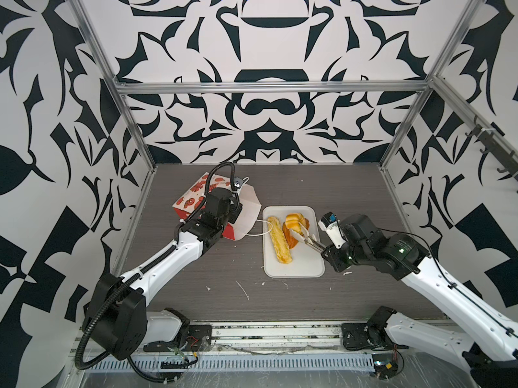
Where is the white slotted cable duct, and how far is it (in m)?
(145, 363), 0.713 m
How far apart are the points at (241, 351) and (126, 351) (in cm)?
40.0
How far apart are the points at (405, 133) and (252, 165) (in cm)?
72.0
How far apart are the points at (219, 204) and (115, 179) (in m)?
0.593
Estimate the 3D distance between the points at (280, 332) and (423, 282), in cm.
47.6
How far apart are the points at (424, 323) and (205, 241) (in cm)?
55.2
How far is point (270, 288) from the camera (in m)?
0.854
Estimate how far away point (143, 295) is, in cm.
42.4
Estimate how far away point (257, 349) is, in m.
0.744
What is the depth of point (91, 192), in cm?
84.6
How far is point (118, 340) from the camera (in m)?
0.407
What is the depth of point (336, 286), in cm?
85.5
